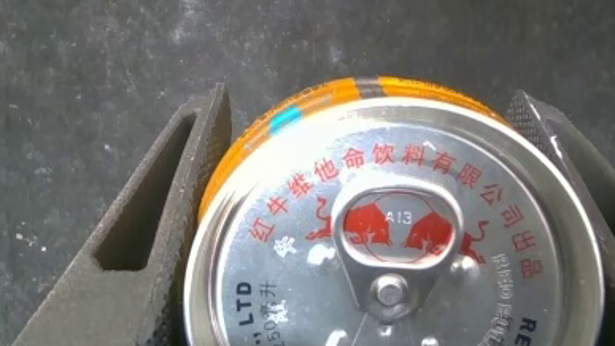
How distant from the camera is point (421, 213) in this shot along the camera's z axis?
77 millimetres

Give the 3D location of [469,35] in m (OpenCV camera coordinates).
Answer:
(0.049, -0.041, 0.151)

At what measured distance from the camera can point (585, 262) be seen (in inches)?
3.00

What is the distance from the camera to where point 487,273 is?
3.06 inches

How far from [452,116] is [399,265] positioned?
2.3 cm

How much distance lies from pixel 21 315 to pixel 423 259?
0.483 feet

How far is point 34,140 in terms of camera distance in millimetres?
161

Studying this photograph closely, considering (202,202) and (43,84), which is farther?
(43,84)

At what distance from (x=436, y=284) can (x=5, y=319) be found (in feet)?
0.499

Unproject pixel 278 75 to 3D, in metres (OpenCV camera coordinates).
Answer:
(-0.008, -0.030, 0.155)

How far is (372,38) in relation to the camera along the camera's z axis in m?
0.152

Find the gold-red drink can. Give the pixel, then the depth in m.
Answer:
(383, 261), 0.078 m

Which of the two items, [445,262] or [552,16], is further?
[552,16]

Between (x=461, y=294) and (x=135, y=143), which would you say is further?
(x=135, y=143)

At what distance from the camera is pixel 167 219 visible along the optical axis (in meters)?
0.092

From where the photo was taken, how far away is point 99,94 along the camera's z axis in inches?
6.21

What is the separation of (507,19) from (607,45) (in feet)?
0.104

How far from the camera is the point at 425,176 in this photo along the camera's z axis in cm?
7.6
